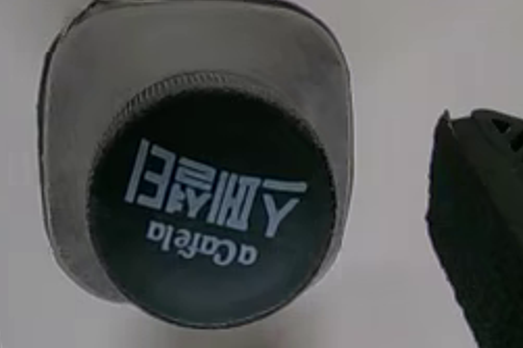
* **the black cap @ (211, 188) measured width (millimeters):** 38
* **the black cap @ (211, 188) depth estimate (millimeters):** 125
